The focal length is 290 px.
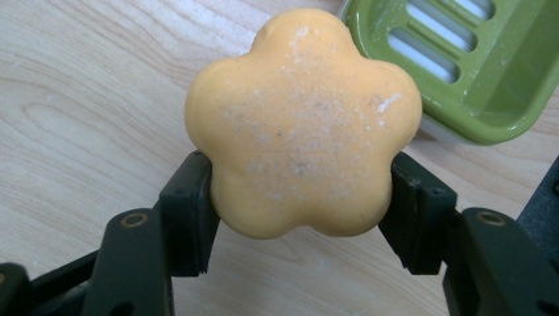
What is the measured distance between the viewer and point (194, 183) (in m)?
0.073

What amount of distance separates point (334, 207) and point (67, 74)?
0.136 m

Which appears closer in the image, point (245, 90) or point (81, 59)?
point (245, 90)

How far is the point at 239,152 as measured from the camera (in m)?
0.073

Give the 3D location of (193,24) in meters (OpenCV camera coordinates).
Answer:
(-0.040, -0.063, 0.134)

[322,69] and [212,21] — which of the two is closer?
[322,69]

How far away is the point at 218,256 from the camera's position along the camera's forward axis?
150mm

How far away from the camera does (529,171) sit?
16.1cm

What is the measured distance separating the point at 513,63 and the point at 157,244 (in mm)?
163

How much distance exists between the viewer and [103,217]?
0.464ft

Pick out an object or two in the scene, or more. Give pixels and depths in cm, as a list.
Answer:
- dish [501,104]: 12.9 cm
- orange flower-shaped soap [303,124]: 7.1 cm

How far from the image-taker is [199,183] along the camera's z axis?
73mm

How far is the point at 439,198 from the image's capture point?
68mm

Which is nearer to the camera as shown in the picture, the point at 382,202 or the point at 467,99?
the point at 382,202

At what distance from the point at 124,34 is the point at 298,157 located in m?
0.112

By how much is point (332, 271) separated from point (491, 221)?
105 millimetres

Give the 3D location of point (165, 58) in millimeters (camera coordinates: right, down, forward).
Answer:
(-54, -47, 135)

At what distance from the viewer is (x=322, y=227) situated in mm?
79
